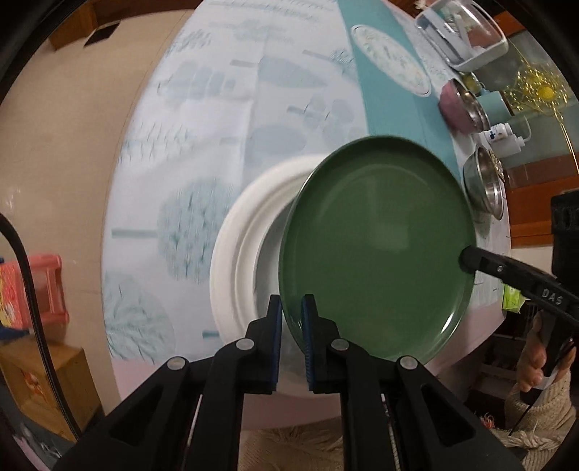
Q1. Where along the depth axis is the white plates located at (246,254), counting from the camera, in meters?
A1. 0.161

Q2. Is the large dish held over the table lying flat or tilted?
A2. Tilted

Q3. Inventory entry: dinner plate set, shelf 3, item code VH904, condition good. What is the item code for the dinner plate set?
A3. VH904

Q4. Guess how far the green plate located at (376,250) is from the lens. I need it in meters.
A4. 0.141

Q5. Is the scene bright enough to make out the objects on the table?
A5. Yes, it is well lit

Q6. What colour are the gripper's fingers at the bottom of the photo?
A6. Black

